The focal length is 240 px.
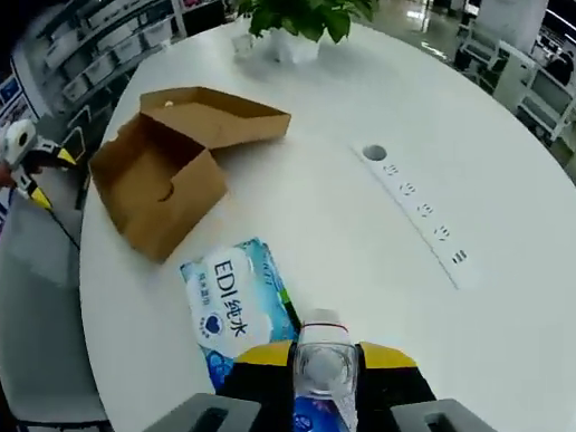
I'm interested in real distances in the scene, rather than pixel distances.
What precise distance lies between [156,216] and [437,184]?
403 mm

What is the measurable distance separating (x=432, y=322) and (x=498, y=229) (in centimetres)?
20.2

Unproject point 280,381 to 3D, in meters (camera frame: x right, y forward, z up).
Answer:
(-0.005, 0.066, -0.055)

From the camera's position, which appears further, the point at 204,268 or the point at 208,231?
the point at 208,231

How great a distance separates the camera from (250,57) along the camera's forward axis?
2.191ft

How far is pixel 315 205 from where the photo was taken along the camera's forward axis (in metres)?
0.321

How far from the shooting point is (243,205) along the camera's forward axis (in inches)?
13.22

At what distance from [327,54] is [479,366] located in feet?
2.798

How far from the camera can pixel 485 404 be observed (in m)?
0.141

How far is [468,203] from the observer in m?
0.295

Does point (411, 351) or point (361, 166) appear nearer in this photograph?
point (411, 351)

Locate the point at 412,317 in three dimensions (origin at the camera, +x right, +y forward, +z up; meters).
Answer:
(0.141, 0.227, -0.117)

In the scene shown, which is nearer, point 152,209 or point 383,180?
point 152,209

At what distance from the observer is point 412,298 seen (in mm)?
238

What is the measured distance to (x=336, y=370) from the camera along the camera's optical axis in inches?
3.45

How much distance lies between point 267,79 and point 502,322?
0.701m

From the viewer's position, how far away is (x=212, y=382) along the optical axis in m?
0.175

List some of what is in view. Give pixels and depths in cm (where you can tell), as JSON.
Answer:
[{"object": "blue wipes pack", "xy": [236, 309], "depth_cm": 19.5}, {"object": "clear bottle", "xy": [324, 368]}]
